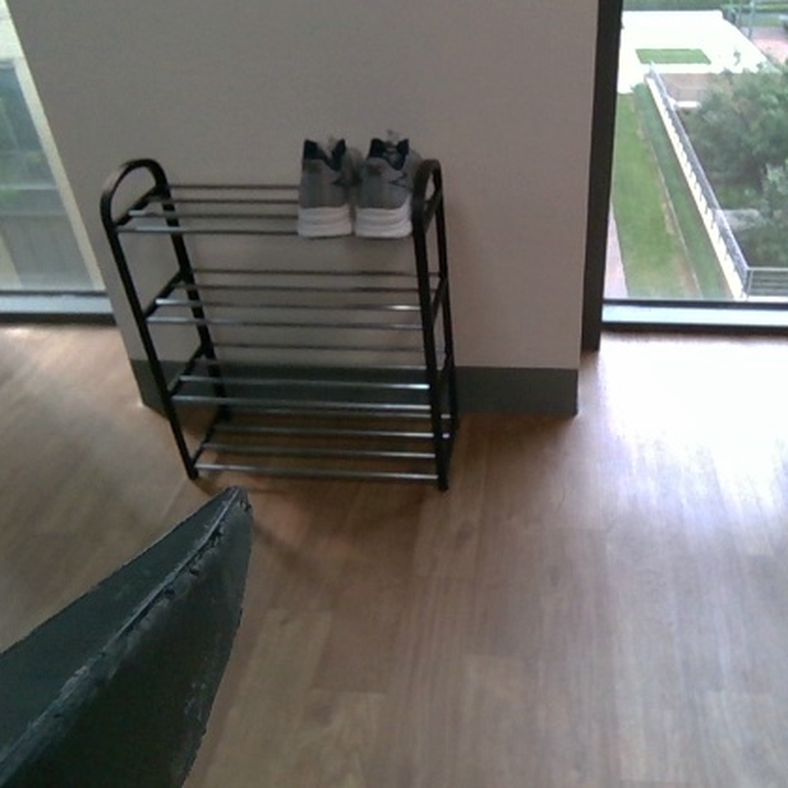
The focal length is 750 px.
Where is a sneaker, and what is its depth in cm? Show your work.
Pixel: (327, 167)
Endpoints: (301, 188), (351, 188)
Size in the image = 351 - 301 = 50 px
True size ~ 6.9 cm
Depth = focal length * true size / size in the image = 750 * 6.9 / 50 = 103.5 cm
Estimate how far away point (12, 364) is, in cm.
161.2
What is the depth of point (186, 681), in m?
0.083
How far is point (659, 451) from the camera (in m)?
1.330
